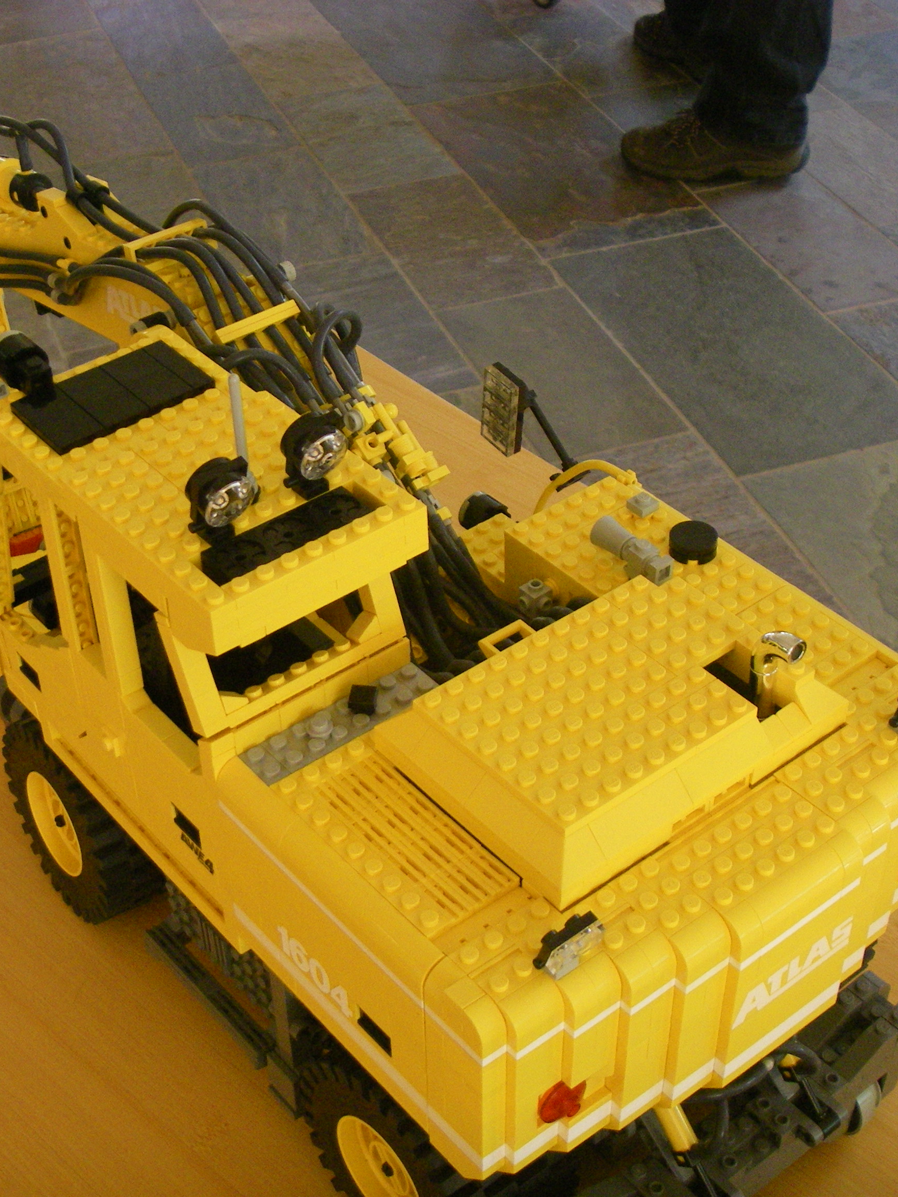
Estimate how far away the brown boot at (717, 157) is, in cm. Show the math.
Edges: (621, 144), (808, 145)
True size ≈ 30.9 cm
Apparent size = √((808 − 621)² + (145 − 144)²) = 187 px
Focal length ≈ 1750 px
Depth = focal length × true size ÷ apparent size = 1750 × 30.9 ÷ 187 = 289.2 cm
